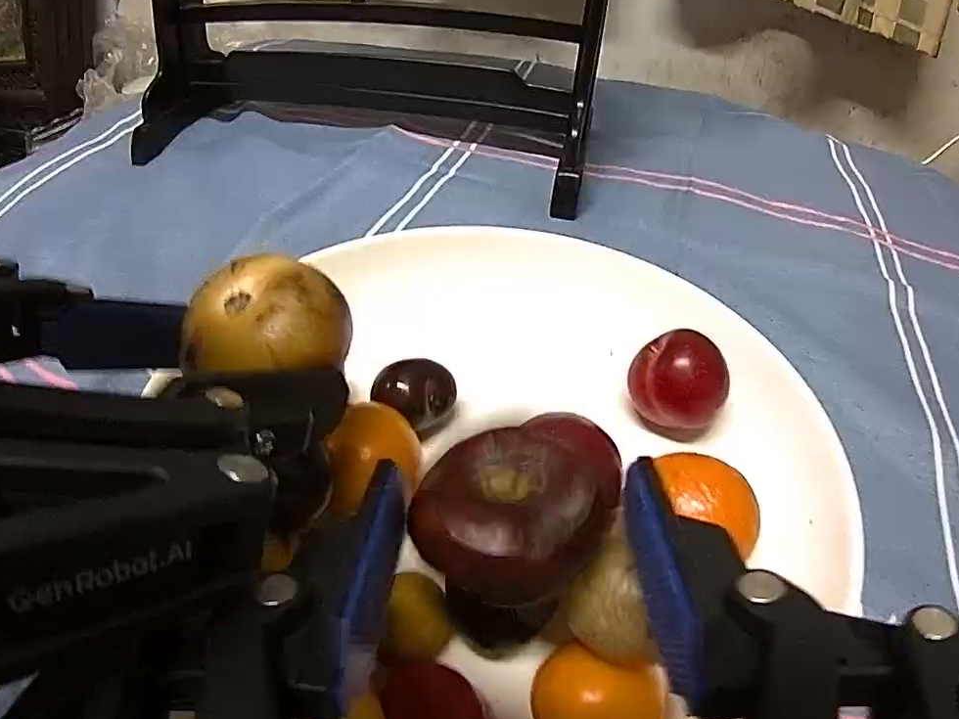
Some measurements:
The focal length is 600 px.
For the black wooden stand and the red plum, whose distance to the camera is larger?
The black wooden stand

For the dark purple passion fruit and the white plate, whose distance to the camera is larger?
The white plate

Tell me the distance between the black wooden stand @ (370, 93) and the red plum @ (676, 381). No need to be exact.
0.33 m

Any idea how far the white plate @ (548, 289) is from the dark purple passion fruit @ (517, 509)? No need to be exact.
0.18 m

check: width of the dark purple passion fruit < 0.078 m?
Yes

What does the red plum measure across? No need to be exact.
0.04 m

